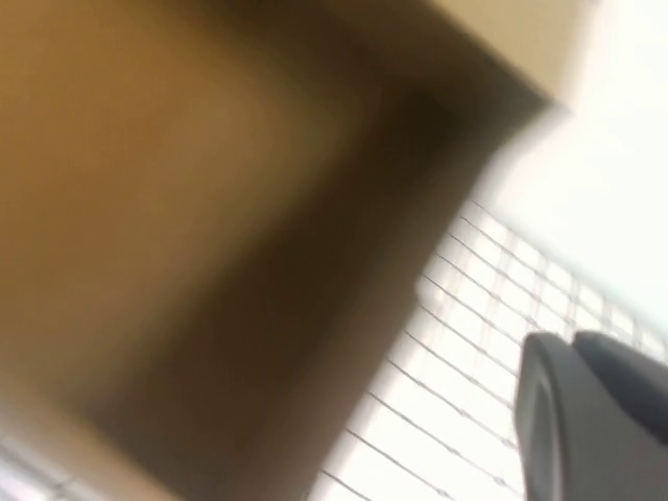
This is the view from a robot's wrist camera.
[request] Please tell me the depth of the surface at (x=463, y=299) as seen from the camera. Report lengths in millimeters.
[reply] 635 millimeters
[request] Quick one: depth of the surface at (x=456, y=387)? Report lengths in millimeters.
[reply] 561 millimeters
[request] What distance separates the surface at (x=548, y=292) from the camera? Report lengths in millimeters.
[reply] 709 millimeters
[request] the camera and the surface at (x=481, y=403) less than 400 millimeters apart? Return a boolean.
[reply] false
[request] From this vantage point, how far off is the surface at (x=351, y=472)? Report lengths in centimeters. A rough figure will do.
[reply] 46 centimeters
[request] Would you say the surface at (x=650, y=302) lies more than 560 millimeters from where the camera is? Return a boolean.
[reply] true
